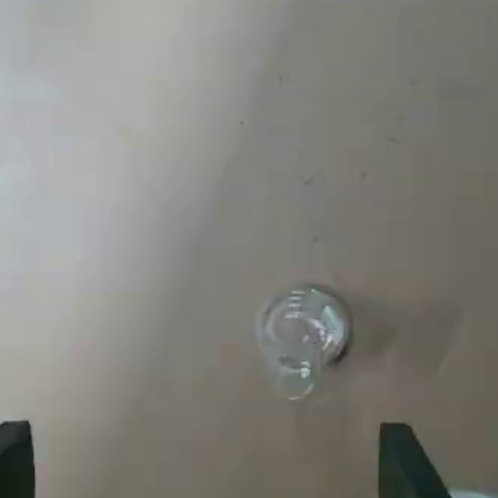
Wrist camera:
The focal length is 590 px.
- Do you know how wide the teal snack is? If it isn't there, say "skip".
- skip
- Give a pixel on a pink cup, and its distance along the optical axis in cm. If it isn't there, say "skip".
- skip
